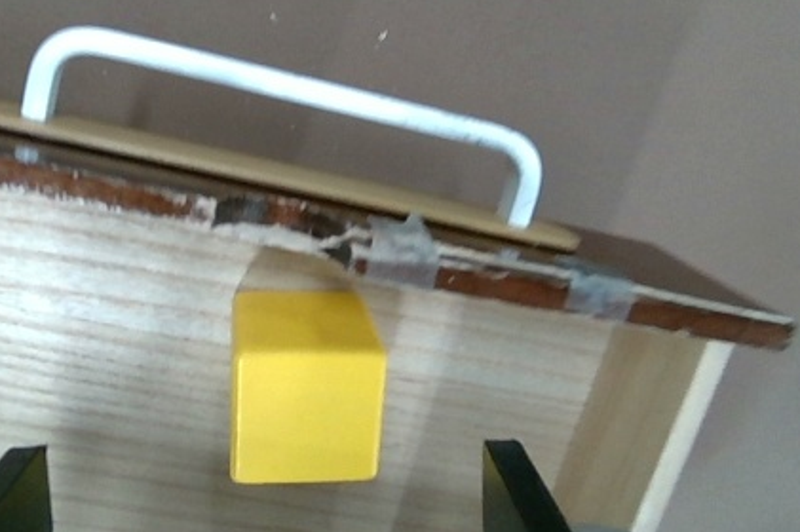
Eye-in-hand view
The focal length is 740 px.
The handle, when compared with the yellow block @ (308, 358) in the photo, sits on the left.
Vertical direction in the photo, the handle to the yellow block @ (308, 358): down.
